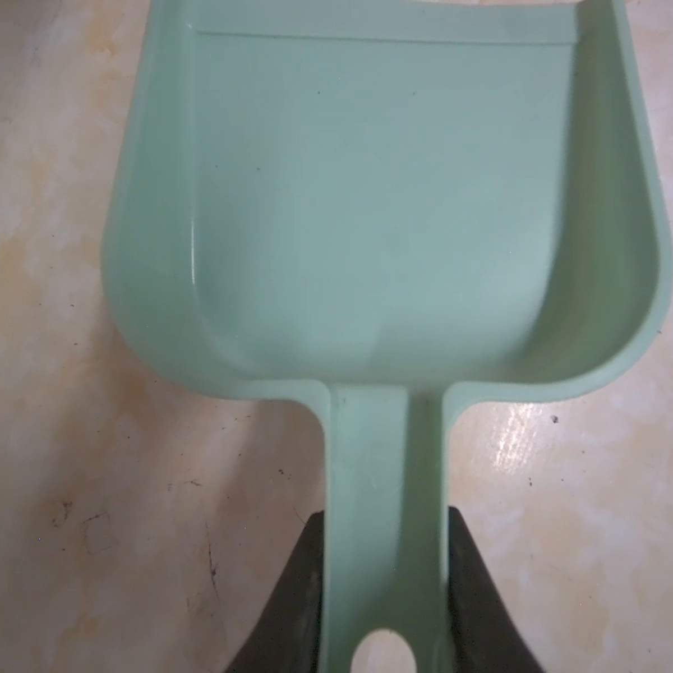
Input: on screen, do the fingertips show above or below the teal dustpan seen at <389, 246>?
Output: below
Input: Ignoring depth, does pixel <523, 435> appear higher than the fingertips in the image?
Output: yes
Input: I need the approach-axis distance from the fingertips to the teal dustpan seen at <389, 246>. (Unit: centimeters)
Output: 6.6 centimeters
